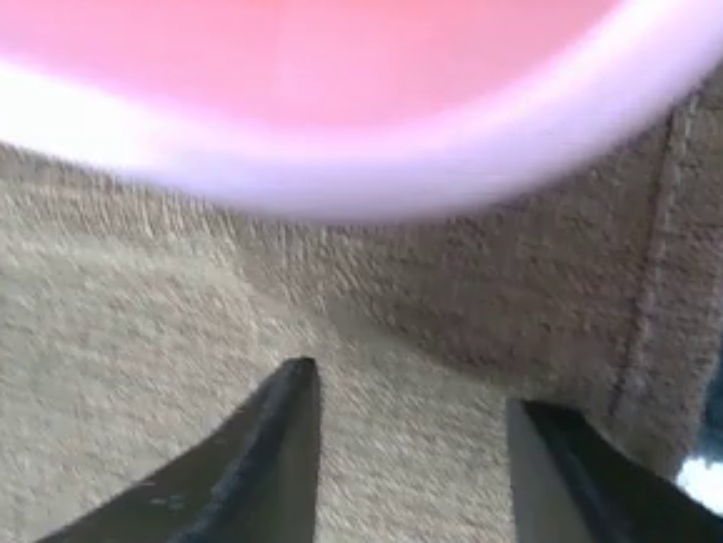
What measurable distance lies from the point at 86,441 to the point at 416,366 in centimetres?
6.7

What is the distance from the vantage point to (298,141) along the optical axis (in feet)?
0.181

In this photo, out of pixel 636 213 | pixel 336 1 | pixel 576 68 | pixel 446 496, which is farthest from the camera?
pixel 446 496

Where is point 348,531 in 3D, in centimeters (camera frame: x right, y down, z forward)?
(-0.2, 4.4, 16.7)

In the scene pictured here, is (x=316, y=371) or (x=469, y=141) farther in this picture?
(x=316, y=371)

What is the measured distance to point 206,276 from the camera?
15.9 cm

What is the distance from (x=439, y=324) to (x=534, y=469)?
3.8 cm

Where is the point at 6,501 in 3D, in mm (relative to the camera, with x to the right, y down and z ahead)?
(-68, 44, 193)

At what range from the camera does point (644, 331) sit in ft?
0.455

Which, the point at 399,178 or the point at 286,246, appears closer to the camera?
the point at 399,178

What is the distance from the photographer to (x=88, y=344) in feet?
0.564

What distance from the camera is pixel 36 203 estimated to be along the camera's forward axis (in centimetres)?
16.4

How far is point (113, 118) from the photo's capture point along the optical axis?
5.8 centimetres

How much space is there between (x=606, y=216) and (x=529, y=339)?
22 millimetres

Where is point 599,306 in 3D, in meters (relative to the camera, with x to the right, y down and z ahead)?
(0.034, 0.005, 0.139)

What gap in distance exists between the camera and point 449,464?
15.6 cm

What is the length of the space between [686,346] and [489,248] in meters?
0.032

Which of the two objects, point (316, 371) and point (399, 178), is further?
point (316, 371)

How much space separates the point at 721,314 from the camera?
0.135m

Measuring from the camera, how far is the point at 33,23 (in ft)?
0.213

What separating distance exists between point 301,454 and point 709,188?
6.6 cm

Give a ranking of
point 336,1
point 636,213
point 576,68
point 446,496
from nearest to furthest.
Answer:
point 576,68 < point 336,1 < point 636,213 < point 446,496
